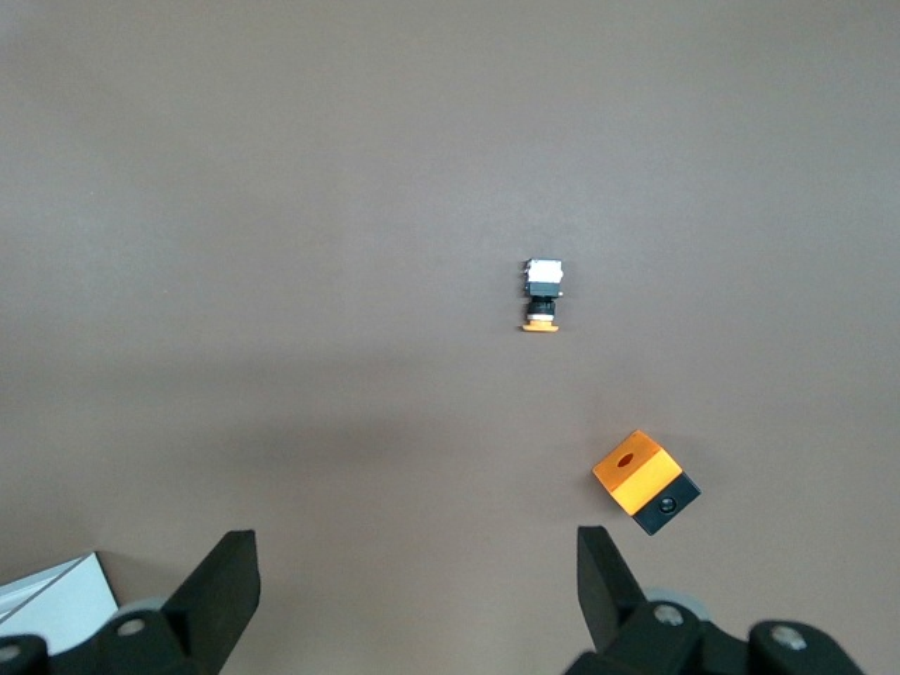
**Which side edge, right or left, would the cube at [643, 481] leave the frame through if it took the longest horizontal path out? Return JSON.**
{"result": "left"}

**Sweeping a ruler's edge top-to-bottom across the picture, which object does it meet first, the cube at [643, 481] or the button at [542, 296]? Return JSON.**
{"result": "the button"}

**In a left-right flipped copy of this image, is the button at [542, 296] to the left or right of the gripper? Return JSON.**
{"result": "left"}

